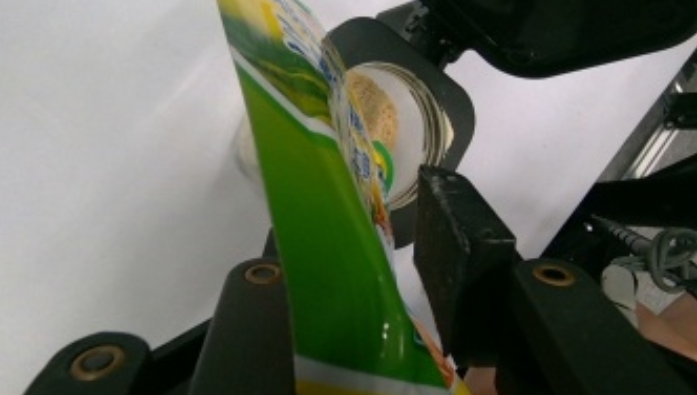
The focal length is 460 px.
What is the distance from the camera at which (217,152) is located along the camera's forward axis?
0.757 ft

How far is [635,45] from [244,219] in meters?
0.18

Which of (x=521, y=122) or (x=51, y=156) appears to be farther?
(x=521, y=122)

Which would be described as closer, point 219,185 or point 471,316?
point 471,316

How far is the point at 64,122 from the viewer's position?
20.1 cm

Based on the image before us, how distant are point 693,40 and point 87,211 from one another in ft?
1.45

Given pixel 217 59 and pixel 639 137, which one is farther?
pixel 639 137

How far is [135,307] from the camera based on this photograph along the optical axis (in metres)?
0.23

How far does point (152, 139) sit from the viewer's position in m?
0.22

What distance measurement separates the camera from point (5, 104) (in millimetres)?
191

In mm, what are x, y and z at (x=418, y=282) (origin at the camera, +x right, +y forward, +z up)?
(45, 293, -54)

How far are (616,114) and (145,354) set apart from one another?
36.9 cm

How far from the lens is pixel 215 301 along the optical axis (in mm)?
242

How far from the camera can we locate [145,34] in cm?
20.9

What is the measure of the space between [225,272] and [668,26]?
0.21 metres

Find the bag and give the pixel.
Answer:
[330,221]

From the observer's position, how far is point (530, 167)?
31.7 cm

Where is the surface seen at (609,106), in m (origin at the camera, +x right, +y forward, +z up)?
(0.190, 0.337, 0.067)
